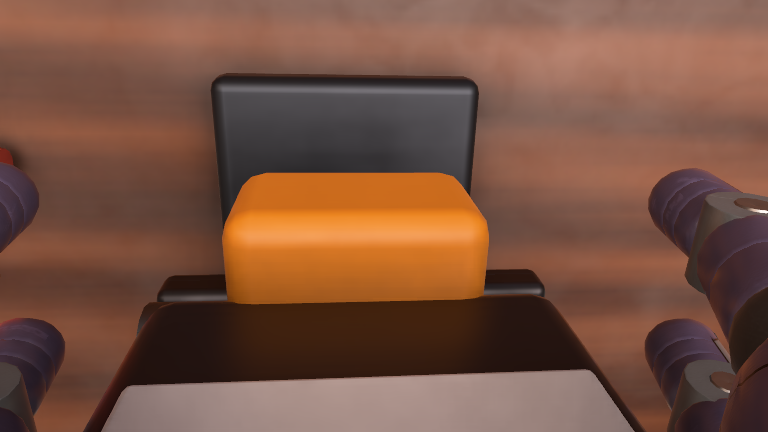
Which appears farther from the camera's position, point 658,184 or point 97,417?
point 658,184

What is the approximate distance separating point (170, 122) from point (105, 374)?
0.448 ft

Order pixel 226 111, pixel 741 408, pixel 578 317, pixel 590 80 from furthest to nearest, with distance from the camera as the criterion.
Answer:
pixel 578 317 → pixel 590 80 → pixel 226 111 → pixel 741 408

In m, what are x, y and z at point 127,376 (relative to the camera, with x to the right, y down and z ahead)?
(-0.053, 0.033, 0.115)

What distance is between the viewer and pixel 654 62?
0.248 m

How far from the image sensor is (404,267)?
0.142 meters

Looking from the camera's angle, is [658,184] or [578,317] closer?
[658,184]

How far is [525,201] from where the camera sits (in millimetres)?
268

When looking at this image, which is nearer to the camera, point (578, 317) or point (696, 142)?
point (696, 142)

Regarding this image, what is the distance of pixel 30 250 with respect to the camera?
25.5 cm

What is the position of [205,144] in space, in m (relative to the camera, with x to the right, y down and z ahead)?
(-0.078, -0.031, 0.244)

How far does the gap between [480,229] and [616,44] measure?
14.9 cm

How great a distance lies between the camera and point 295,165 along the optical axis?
232 millimetres

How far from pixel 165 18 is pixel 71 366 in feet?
0.582

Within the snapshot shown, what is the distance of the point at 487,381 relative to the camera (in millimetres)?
113

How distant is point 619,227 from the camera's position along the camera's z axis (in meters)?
0.277

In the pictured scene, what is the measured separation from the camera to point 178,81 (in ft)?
0.765

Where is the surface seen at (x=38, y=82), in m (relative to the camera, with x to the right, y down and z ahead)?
(-0.141, -0.055, 0.229)

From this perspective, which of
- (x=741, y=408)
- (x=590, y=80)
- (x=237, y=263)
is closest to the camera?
(x=741, y=408)

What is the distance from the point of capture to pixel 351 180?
0.165m

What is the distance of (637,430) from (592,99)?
0.180 meters

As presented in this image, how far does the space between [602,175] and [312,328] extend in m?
0.186

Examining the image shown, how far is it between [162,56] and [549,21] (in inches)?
6.40
